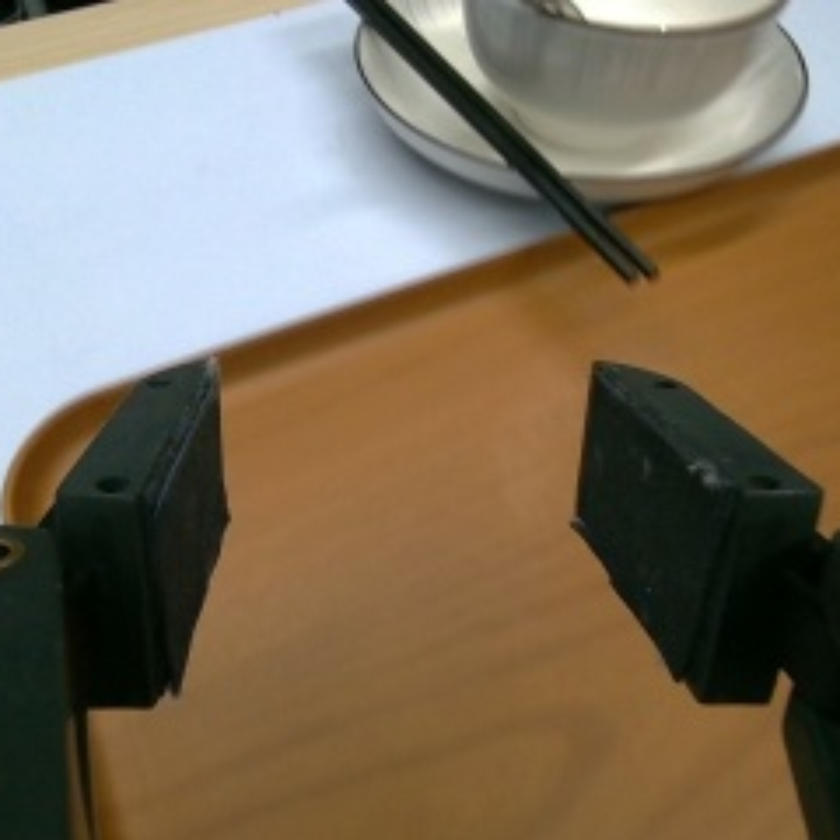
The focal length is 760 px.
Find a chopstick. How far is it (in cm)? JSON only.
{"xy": [586, 218], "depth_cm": 24.3}
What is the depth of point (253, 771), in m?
0.172
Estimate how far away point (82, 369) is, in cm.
24.9
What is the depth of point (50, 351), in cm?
25.2
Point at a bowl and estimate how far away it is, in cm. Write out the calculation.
Position in the image: (607, 68)
Endpoints: (484, 73), (740, 73)
Size in pixels = 740 - 484 = 256 px
True size: about 8.8 cm
Distance = focal length * true size / size in pixels = 760 * 8.8 / 256 = 26.1 cm
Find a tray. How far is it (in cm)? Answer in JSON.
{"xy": [432, 698], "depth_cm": 18.2}
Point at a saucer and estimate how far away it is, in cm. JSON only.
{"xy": [638, 176], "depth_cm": 26.7}
